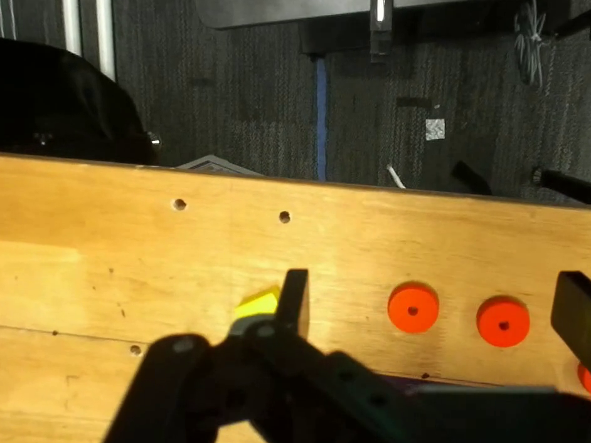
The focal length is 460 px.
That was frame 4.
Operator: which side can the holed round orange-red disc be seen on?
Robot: Right.
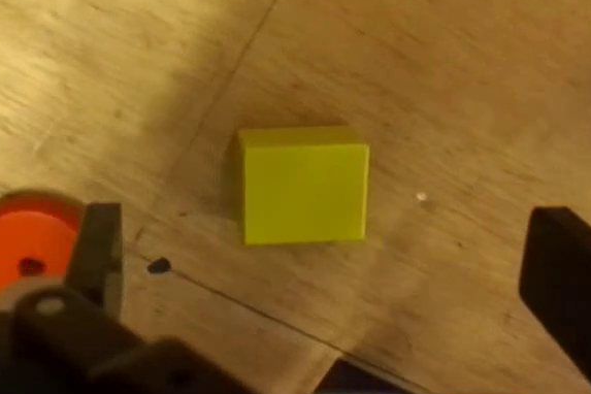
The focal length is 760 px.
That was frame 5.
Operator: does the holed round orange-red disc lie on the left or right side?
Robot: Left.
